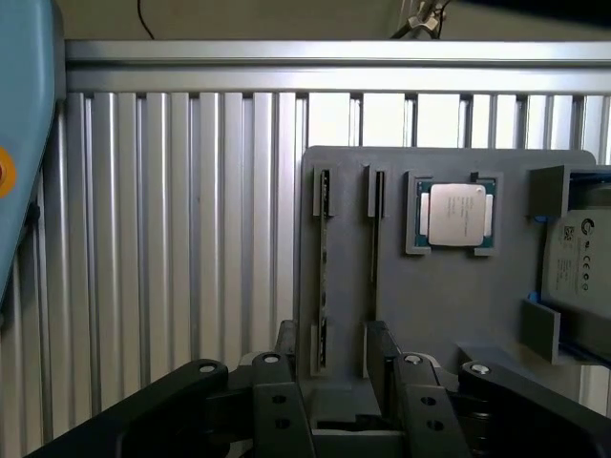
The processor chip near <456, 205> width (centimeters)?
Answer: approximately 3.9 cm
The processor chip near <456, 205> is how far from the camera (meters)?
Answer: approximately 0.254 m
